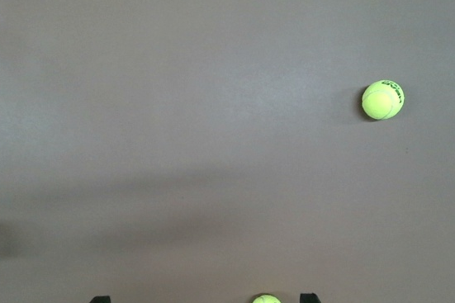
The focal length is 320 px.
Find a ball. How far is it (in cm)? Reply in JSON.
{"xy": [382, 101], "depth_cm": 53.6}
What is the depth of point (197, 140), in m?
0.61
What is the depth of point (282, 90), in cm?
58.8
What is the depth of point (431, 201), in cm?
62.0
